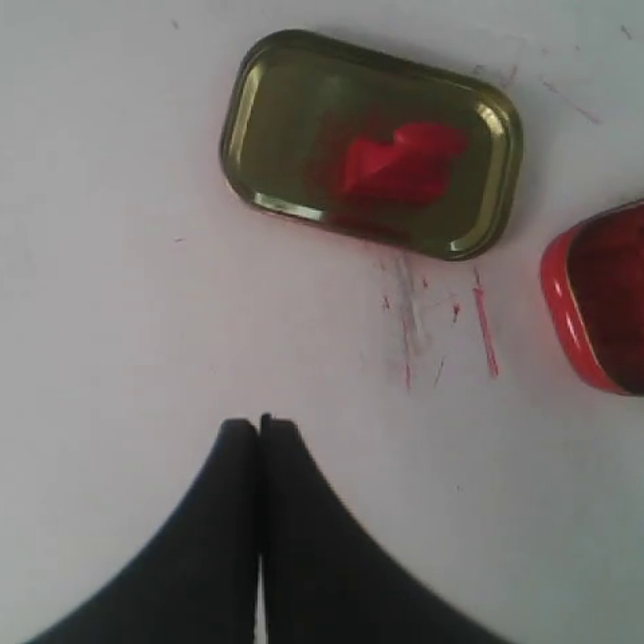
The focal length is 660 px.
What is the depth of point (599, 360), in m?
0.284
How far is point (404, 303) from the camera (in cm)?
29.9
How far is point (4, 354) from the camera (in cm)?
27.7
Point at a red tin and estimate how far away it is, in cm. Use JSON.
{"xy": [609, 271], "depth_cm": 30.2}
